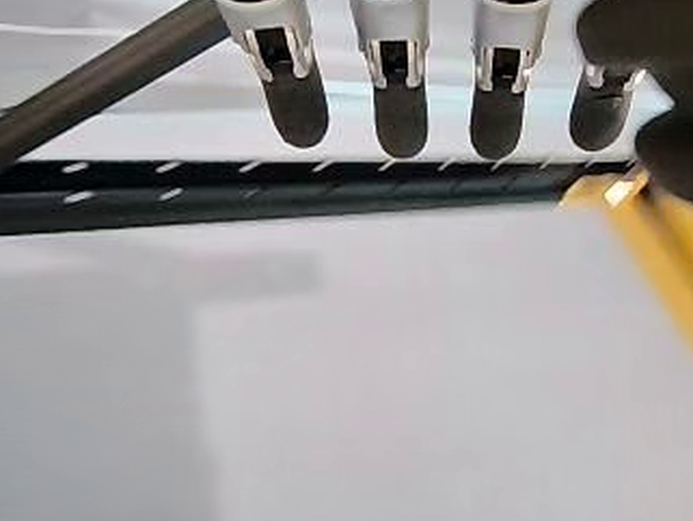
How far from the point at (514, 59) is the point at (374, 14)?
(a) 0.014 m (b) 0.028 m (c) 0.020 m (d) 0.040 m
d
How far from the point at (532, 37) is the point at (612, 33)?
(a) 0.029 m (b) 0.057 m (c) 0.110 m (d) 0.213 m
c
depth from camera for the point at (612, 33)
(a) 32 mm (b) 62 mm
b
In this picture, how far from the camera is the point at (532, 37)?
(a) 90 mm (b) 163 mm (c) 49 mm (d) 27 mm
b
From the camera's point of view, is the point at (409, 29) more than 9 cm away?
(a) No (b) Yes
b
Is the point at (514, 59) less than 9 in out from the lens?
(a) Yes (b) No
a
